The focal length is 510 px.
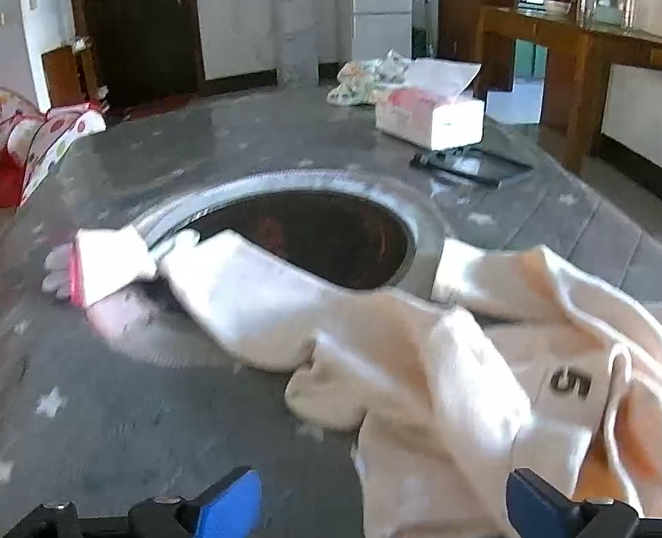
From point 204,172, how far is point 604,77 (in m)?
2.470

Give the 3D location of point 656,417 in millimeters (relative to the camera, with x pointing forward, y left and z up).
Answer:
(175, -138, -59)

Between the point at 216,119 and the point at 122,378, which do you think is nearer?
the point at 122,378

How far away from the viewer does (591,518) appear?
83 millimetres

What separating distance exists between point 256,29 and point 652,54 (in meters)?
3.299

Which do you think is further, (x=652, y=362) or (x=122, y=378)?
(x=122, y=378)

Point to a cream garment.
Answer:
(450,378)

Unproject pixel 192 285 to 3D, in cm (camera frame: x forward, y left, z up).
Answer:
(37.5, 10.5, -1.0)

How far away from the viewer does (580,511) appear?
87 mm

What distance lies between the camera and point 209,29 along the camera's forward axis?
12.788 ft

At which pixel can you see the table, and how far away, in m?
[41,419], 0.279 m

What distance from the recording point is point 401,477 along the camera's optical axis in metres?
0.204

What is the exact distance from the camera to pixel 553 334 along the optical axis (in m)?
0.261

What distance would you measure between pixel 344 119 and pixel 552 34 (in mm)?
1269

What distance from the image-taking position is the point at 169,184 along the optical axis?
0.590 m

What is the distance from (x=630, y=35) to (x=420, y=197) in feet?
5.104

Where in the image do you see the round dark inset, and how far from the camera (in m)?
(307, 229), 0.456 m

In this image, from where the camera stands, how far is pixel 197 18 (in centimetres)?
382.6

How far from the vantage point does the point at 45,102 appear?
3094 millimetres

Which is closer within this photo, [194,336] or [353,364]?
[353,364]
